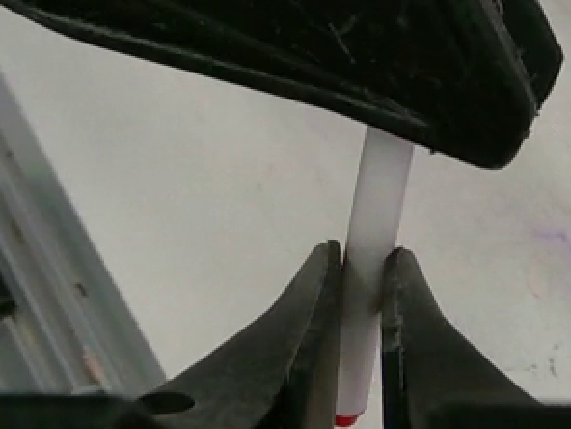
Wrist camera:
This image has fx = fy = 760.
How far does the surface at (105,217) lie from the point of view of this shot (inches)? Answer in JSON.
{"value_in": 16.2}
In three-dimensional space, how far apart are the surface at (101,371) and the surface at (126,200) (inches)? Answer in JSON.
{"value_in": 3.7}
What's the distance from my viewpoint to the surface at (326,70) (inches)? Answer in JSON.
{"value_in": 4.5}
